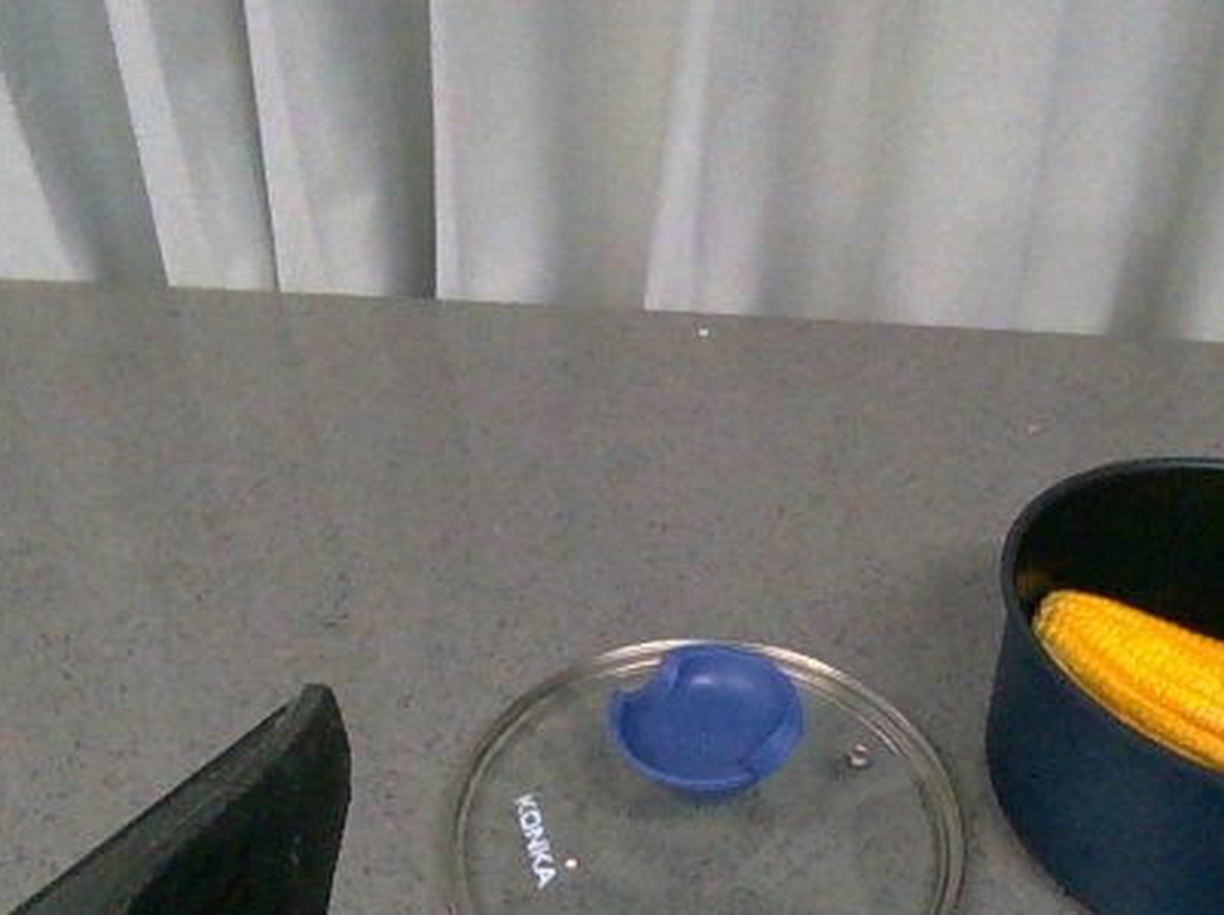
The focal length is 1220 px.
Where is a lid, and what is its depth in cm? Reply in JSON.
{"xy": [685, 904], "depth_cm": 37.6}
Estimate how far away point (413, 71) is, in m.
0.699
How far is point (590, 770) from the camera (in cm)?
42.4
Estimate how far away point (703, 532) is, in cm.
55.2
